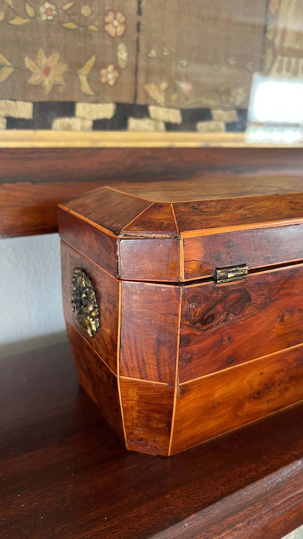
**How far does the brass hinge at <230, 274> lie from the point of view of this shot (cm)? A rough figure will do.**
Maybe 34 cm.

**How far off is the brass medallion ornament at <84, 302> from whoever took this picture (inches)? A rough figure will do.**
It's about 15 in away.

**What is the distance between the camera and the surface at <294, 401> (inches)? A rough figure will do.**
It's 18 in away.

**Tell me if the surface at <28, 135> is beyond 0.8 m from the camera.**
Nope.

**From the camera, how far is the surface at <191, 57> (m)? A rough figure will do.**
Around 0.51 m.

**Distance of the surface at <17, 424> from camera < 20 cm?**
Nope.

